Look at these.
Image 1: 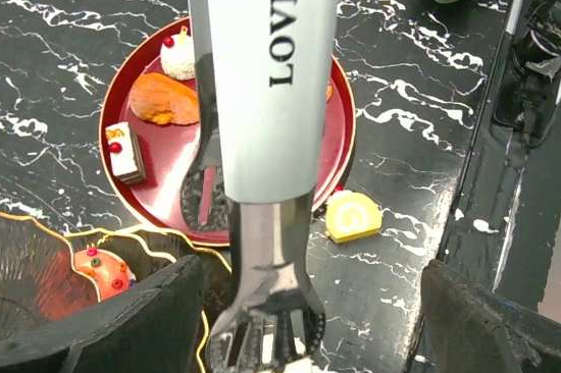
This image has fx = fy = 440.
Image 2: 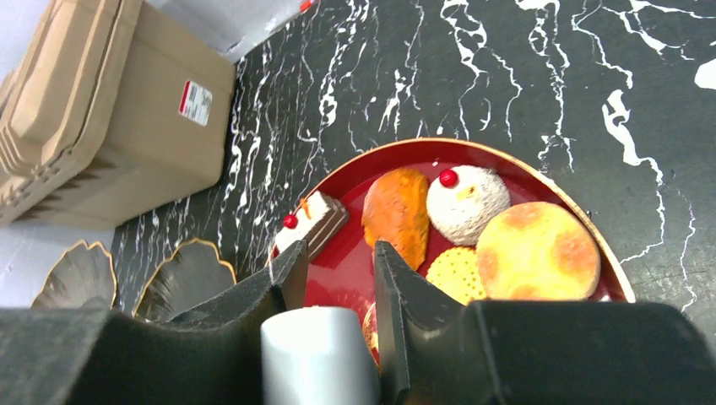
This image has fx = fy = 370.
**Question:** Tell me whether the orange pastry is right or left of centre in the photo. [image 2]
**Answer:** Right.

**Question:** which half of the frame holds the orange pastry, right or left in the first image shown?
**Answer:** Left.

